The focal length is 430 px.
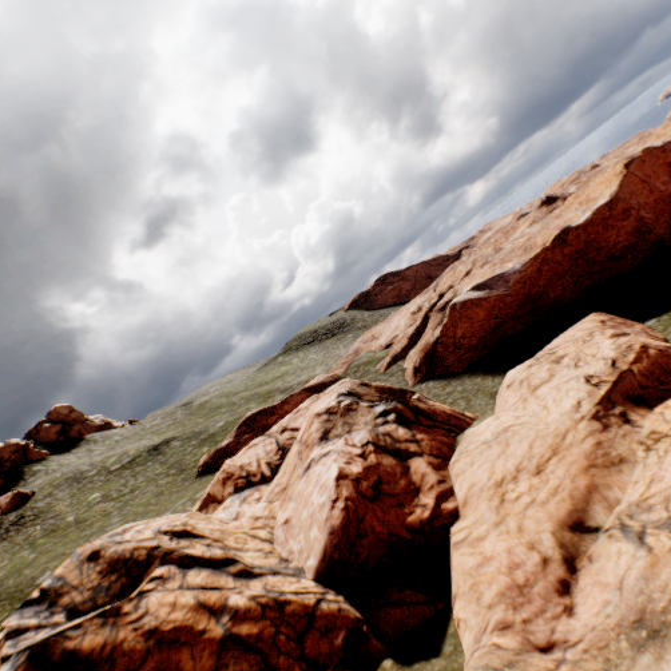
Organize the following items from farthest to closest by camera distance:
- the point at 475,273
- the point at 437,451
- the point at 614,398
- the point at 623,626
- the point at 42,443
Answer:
the point at 42,443 > the point at 475,273 > the point at 437,451 > the point at 614,398 > the point at 623,626

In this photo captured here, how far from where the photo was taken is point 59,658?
13.1 metres

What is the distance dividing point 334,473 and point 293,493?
18.2 ft

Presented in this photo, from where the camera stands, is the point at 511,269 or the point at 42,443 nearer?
the point at 511,269

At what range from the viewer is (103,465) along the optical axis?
5183 centimetres

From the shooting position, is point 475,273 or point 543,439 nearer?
point 543,439

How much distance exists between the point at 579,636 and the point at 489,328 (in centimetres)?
2723

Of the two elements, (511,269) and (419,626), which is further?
(511,269)

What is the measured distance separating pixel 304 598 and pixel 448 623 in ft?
16.7

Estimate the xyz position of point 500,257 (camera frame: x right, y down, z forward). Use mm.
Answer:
(17457, -8140, 45065)

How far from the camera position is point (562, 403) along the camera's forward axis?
19137 millimetres

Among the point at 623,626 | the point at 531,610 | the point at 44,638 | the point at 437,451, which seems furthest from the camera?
the point at 437,451

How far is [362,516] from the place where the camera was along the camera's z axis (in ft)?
56.0

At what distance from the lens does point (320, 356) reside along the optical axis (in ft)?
218

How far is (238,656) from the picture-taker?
13.6 metres

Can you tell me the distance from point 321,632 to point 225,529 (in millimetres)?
8253

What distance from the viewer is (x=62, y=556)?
106 feet

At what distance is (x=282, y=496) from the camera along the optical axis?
24728 millimetres

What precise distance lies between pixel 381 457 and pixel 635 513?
10222mm

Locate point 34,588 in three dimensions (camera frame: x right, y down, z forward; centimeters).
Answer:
(-2094, 1769, 2968)

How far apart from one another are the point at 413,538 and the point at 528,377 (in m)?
11.2

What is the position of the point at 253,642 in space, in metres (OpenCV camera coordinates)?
(-2.70, 10.16, 13.97)

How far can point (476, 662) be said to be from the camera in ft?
39.2
